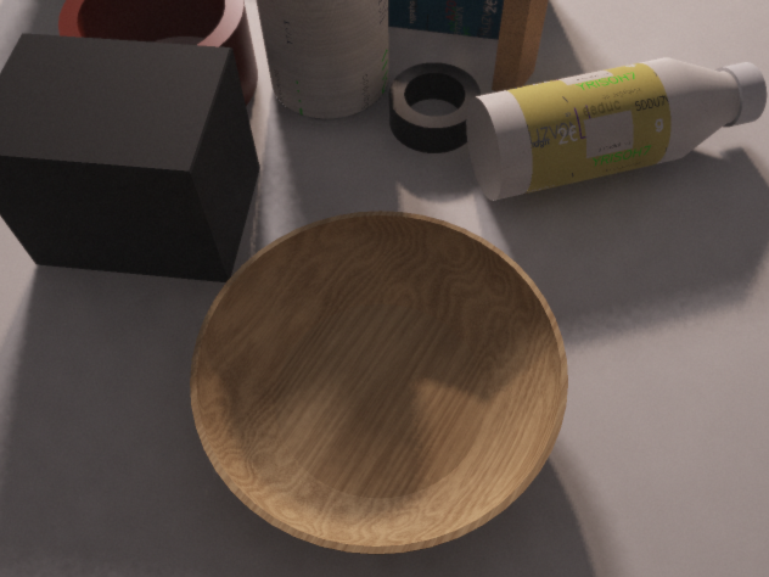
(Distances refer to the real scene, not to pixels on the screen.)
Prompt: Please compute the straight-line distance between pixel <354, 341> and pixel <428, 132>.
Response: 0.12 m

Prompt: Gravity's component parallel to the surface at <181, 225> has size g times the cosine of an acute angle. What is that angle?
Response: 0 deg

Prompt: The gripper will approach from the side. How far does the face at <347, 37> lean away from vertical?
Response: 0 deg

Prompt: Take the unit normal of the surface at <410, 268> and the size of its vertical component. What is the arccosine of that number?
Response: 44 deg

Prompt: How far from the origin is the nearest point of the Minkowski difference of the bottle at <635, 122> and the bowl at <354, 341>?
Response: 0.04 m

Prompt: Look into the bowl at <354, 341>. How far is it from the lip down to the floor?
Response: 0.03 m

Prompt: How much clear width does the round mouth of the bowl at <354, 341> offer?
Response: 0.14 m

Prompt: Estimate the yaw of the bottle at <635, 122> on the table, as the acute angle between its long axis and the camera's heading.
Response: 76 deg

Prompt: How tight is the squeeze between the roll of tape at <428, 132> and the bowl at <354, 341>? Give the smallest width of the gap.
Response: 0.07 m

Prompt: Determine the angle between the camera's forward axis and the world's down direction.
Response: 32 deg

